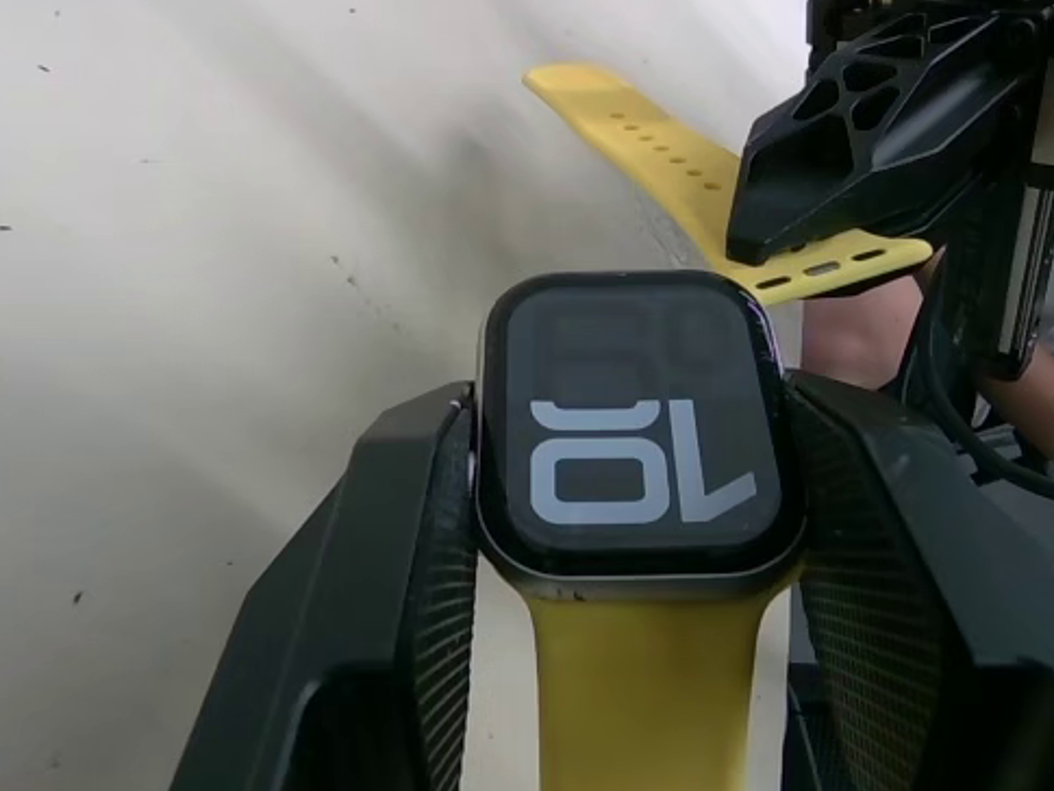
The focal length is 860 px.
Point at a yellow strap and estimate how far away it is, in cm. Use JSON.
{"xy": [644, 689], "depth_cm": 8.8}
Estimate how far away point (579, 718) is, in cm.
8.8
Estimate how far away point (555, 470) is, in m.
0.088
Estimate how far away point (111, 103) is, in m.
0.139
